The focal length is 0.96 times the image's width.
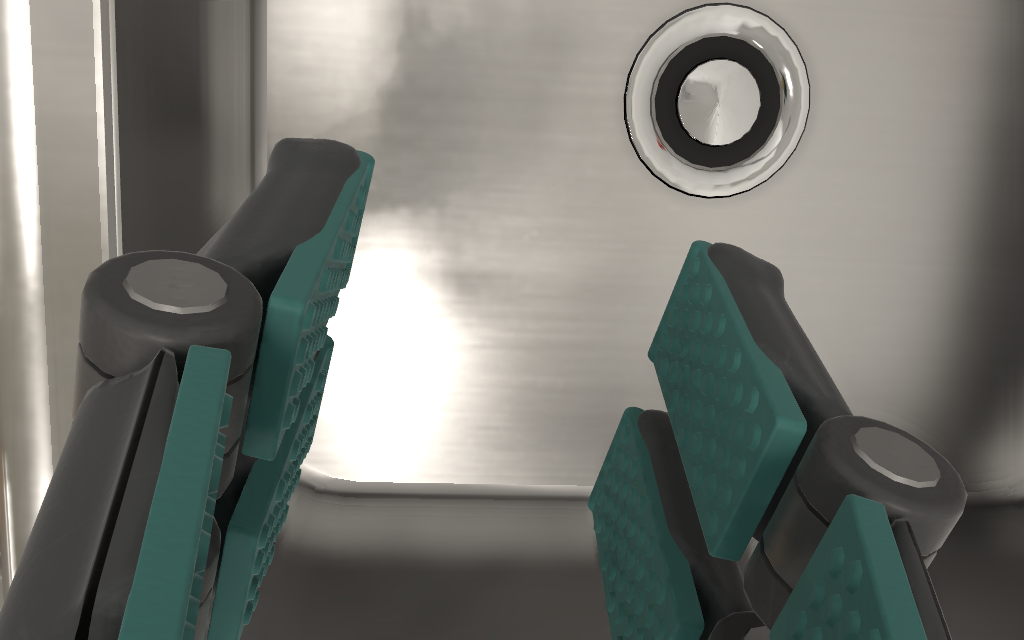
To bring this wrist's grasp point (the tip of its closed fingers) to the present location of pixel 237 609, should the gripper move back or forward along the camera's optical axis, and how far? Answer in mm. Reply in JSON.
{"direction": "back", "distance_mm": 20}

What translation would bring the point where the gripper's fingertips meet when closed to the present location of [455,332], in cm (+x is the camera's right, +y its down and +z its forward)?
(-2.5, -0.6, 34.9)

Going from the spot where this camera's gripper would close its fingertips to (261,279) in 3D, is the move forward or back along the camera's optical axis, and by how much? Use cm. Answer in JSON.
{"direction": "back", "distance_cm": 3.3}

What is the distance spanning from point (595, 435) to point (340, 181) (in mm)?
393

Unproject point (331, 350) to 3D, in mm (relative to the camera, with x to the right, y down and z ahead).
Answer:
(-27, 5, 148)

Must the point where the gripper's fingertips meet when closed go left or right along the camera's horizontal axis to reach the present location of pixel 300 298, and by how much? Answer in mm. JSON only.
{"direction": "left", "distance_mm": 18}

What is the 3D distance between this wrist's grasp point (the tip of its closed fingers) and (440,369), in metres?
0.354

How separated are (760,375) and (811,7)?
0.403 m

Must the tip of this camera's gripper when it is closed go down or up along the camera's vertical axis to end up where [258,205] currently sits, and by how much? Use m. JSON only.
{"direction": "up", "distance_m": 0.025}

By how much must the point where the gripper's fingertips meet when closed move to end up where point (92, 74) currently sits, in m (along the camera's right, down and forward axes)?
(-0.116, -0.082, 0.144)

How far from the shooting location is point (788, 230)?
48.9 cm

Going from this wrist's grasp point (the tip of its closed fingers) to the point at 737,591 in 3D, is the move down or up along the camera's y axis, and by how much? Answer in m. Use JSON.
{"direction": "down", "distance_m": 0.022}

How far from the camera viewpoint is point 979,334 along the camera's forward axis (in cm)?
51.1

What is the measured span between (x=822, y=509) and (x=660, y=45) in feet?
1.291

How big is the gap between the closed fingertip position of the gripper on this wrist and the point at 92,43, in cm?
20.4

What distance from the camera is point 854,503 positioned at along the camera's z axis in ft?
0.304

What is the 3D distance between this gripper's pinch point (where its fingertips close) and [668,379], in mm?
25

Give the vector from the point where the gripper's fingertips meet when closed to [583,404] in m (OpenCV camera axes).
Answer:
(0.039, 0.031, 0.364)

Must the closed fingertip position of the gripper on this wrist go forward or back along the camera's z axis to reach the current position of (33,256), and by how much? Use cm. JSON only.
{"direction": "forward", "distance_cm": 15.3}

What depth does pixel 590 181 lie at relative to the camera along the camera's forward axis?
0.474 metres
